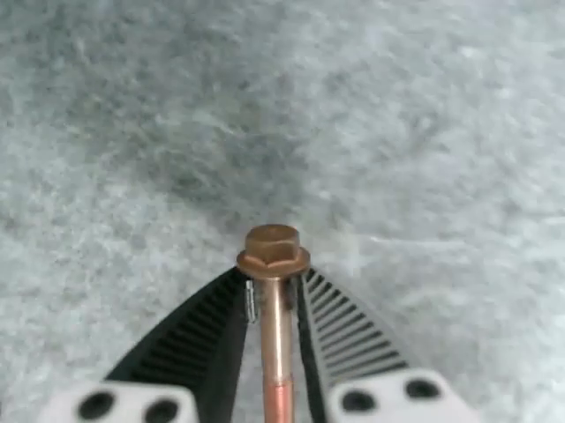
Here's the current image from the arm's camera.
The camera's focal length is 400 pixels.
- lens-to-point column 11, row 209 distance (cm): 13
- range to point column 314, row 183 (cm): 14
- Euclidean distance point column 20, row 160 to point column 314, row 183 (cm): 10
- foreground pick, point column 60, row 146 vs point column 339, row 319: point column 339, row 319
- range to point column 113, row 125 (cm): 13
